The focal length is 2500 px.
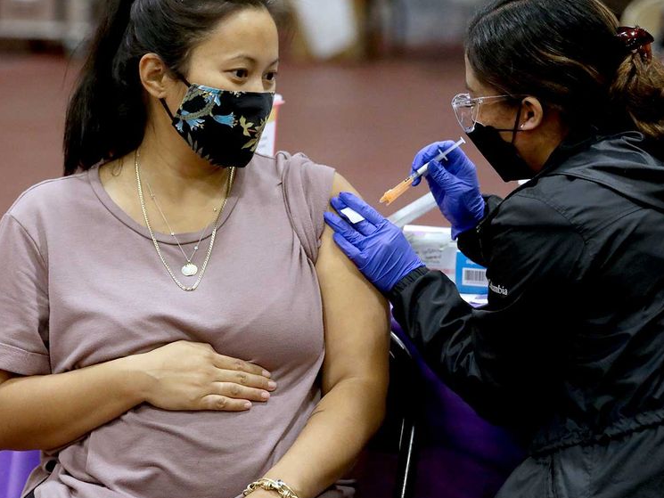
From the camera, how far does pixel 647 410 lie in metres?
3.53

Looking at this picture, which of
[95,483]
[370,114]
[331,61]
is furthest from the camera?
[331,61]

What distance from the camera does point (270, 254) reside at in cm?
408

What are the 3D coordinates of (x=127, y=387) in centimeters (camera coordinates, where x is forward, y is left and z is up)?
(384, 32, -21)

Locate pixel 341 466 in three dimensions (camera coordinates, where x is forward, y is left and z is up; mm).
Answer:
(3918, -15, -342)

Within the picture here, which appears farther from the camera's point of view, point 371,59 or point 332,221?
point 371,59

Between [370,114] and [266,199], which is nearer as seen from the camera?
[266,199]

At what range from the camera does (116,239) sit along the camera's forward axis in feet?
13.3

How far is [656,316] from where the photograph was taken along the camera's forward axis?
3.49 meters

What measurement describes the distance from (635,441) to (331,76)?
13.1 meters

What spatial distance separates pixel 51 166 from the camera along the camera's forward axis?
456 inches

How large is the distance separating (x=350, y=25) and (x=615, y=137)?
13593 millimetres

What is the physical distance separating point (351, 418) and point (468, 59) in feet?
1.98

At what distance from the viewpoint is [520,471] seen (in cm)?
371

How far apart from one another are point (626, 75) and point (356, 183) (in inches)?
280

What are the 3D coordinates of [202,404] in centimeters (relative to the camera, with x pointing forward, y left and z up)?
(386, 20, -24)

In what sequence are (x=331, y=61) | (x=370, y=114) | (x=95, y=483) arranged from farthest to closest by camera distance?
(x=331, y=61)
(x=370, y=114)
(x=95, y=483)

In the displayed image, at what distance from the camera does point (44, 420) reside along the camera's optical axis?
12.7 ft

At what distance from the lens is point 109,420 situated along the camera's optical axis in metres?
3.90

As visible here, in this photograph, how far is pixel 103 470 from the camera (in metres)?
3.85

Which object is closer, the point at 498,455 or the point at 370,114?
the point at 498,455

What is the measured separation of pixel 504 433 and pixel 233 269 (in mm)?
586

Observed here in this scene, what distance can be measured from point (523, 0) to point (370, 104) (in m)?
10.9
